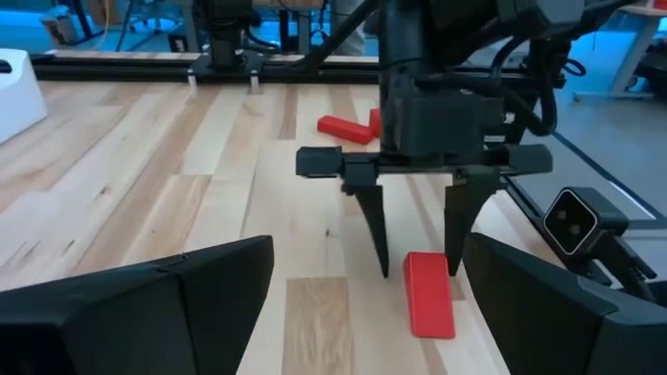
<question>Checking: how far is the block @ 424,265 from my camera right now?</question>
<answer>It's about 25.1 cm away.</answer>
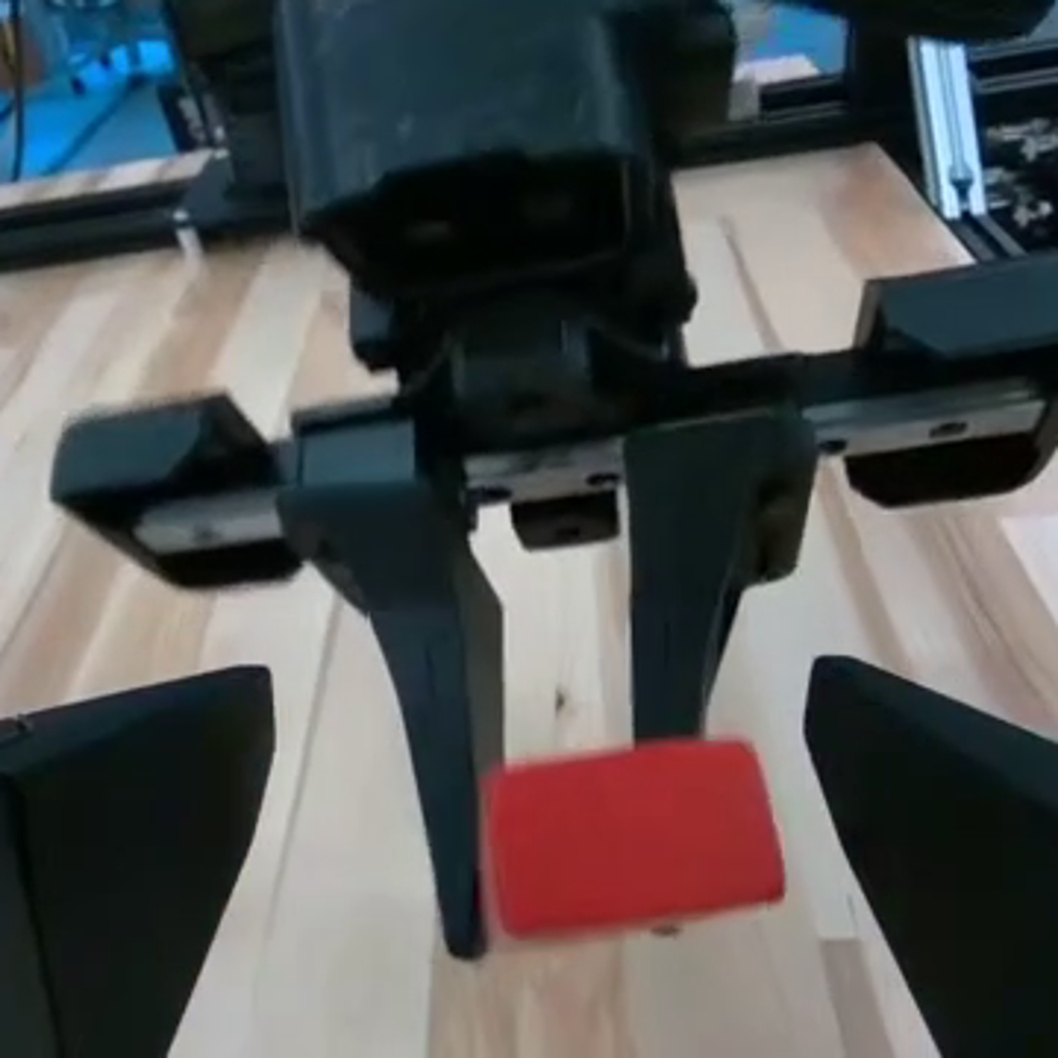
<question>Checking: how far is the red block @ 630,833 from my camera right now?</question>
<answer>It's about 8.3 cm away.</answer>
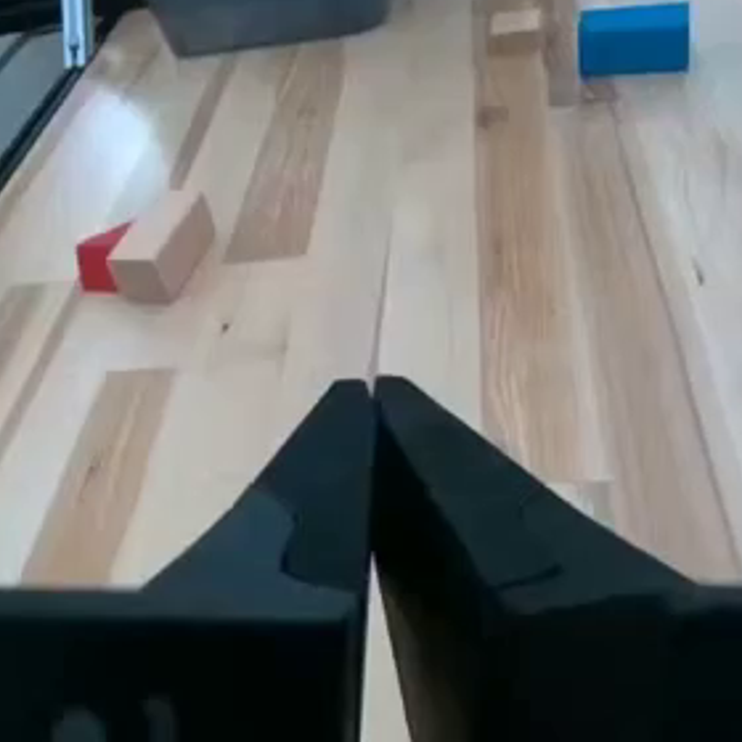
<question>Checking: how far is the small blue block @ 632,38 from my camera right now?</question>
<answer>It's about 49.4 cm away.</answer>
